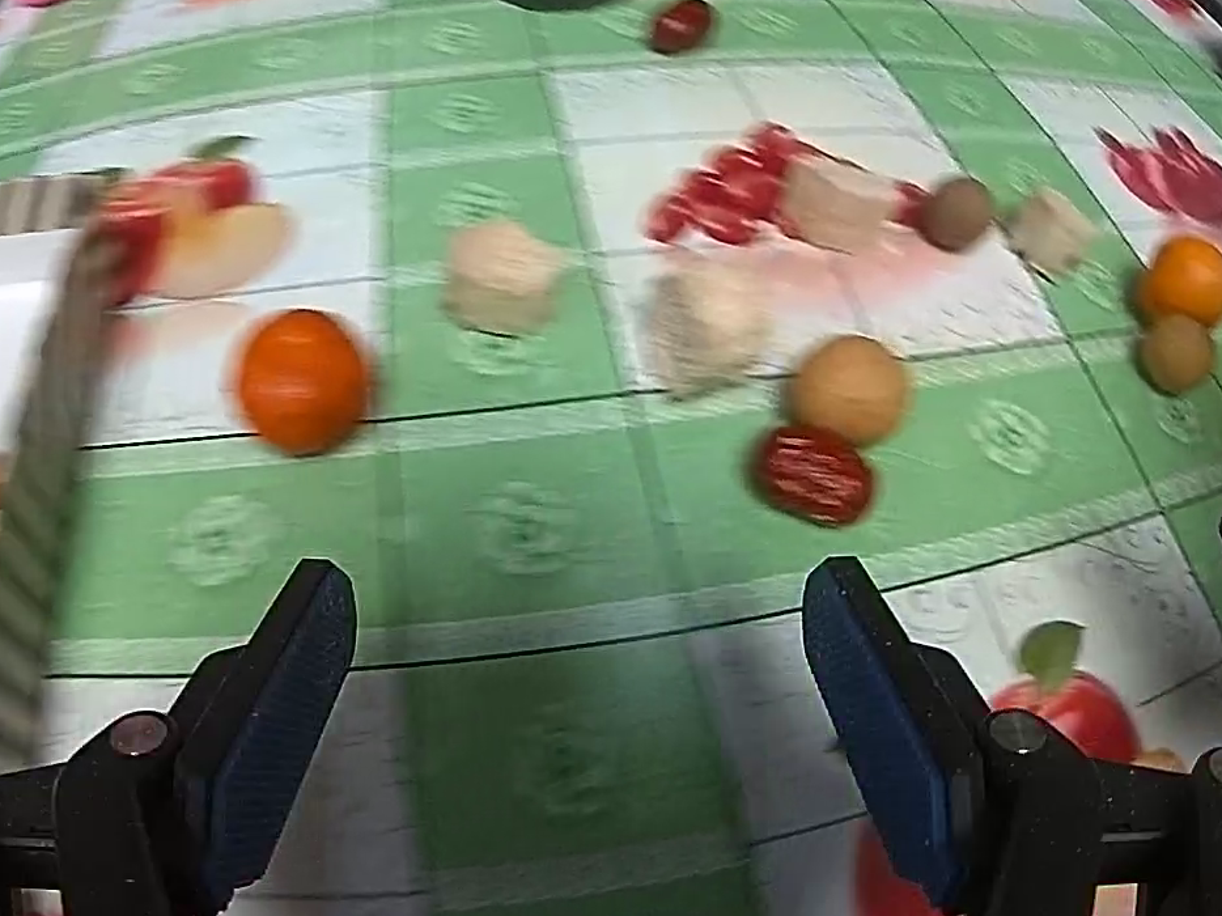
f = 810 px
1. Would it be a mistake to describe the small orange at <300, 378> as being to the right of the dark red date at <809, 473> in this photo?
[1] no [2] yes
[2]
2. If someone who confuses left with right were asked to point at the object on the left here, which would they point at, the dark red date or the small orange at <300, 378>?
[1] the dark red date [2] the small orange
[1]
